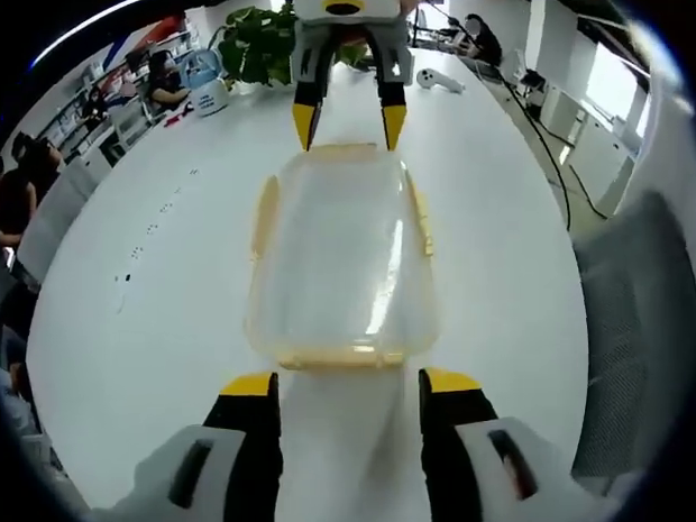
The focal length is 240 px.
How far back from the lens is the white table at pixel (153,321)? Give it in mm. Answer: about 193 mm
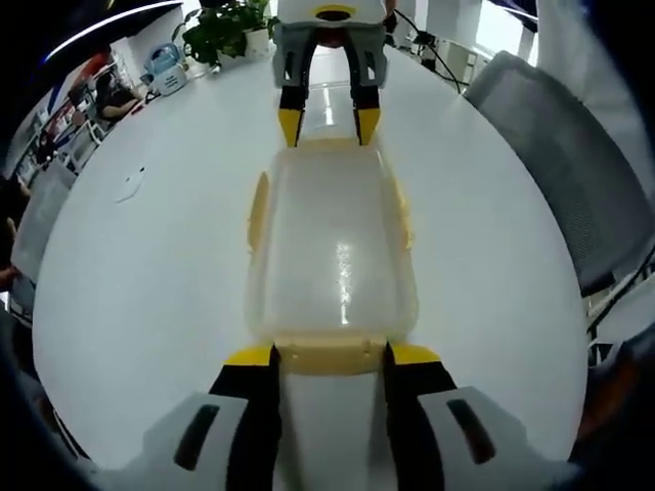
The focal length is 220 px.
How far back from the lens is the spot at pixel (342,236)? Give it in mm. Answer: about 152 mm
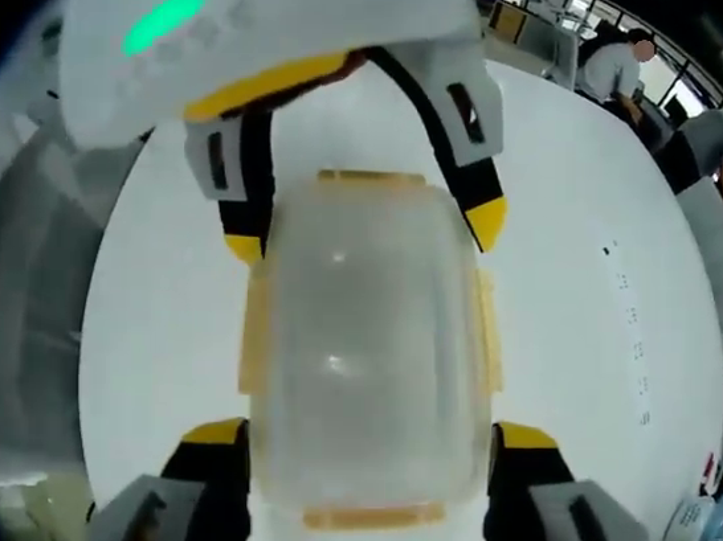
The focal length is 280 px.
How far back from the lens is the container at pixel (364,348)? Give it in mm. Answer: about 149 mm
